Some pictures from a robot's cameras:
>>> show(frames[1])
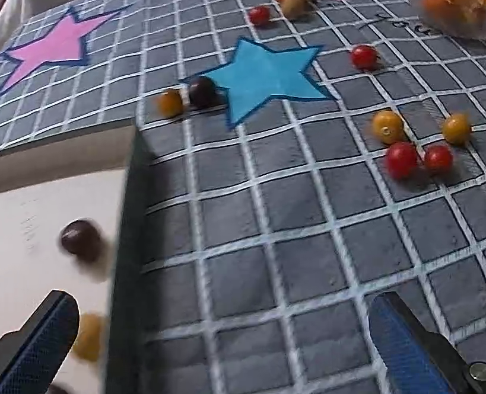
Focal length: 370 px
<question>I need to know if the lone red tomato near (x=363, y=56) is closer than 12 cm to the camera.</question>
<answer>No</answer>
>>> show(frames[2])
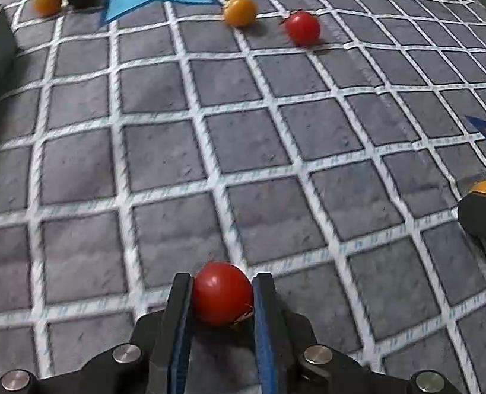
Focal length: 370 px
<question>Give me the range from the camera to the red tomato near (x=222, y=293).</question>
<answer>~11.2 cm</answer>
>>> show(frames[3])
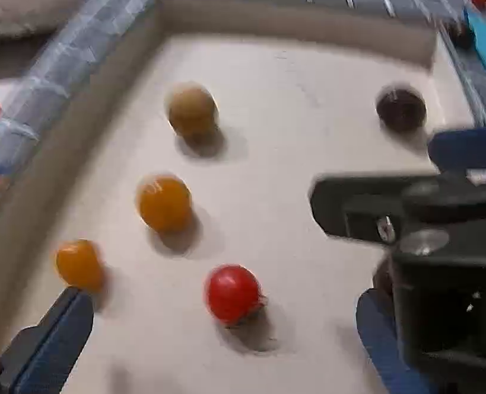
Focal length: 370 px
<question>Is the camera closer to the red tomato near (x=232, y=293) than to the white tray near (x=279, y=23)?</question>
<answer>Yes</answer>
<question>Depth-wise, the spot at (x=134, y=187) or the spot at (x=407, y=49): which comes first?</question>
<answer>The spot at (x=134, y=187)</answer>
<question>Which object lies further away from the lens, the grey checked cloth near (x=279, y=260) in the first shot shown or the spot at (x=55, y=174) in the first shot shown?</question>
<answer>The spot at (x=55, y=174) in the first shot shown</answer>
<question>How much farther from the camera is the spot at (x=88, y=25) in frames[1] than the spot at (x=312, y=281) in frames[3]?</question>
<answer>30.8 cm</answer>
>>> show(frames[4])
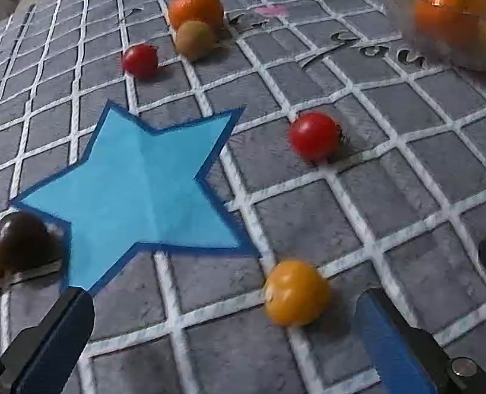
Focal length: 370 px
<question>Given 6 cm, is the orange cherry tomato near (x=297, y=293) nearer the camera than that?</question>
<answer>No</answer>
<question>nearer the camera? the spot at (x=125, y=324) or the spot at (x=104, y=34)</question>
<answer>The spot at (x=125, y=324)</answer>
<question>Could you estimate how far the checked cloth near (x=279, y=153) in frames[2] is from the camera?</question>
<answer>~16.7 cm</answer>
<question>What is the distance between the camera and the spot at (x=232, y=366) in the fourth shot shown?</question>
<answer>~11.4 cm</answer>
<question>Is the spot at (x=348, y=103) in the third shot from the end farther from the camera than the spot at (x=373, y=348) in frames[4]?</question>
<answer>Yes</answer>
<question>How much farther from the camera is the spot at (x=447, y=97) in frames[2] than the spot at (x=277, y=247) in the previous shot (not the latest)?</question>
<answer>5.7 cm</answer>
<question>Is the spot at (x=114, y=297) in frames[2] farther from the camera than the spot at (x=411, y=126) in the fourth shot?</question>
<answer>No</answer>
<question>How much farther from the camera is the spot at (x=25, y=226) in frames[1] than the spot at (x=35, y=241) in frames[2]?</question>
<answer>10.9 cm</answer>
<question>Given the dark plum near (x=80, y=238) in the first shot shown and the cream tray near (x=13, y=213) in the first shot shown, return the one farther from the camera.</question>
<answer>The cream tray</answer>
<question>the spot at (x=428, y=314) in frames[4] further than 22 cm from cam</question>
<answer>No</answer>
